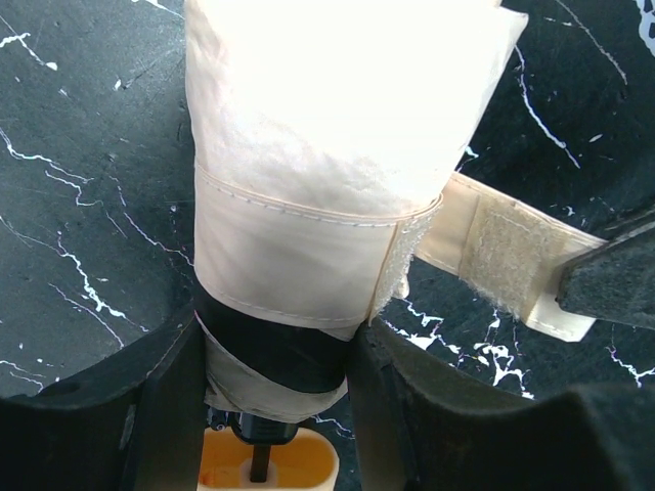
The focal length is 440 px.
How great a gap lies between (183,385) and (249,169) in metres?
0.050

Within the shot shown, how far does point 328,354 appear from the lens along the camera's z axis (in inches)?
4.48

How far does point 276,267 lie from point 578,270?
62 mm

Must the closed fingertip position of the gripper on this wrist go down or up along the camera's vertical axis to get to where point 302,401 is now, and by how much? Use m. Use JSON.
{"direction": "down", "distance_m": 0.023}

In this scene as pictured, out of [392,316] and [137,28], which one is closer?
[137,28]

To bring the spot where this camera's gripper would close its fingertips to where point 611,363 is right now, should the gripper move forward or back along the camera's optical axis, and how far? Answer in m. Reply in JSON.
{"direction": "forward", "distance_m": 0.046}

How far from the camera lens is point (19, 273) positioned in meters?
0.129

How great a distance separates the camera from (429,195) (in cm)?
10.1

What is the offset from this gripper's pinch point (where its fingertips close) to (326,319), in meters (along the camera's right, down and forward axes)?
(0.017, -0.001, -0.041)

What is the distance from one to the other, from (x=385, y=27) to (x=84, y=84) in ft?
0.285

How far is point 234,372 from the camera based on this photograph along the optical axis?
113 millimetres

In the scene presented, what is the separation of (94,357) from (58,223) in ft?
0.156

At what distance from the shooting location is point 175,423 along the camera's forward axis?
0.292 feet

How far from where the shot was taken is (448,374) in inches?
3.34

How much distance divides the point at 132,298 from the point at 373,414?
88 millimetres

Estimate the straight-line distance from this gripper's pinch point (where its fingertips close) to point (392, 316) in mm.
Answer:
44

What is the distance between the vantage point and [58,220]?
12.7 cm

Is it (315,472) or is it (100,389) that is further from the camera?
(315,472)

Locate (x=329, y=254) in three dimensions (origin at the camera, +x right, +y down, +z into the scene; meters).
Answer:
(0.000, 0.002, 0.098)

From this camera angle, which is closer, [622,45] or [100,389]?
[100,389]

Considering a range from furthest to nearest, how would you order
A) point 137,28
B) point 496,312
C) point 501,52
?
1. point 496,312
2. point 137,28
3. point 501,52

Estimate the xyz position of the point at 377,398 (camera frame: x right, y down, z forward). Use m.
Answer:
(0.010, 0.032, 0.093)

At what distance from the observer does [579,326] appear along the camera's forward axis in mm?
102

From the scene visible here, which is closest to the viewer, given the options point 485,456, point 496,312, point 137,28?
point 485,456

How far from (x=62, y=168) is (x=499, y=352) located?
0.552 ft

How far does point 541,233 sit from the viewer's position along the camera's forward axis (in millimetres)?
100

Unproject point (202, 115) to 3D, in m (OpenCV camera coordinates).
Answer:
(-0.026, -0.027, 0.089)
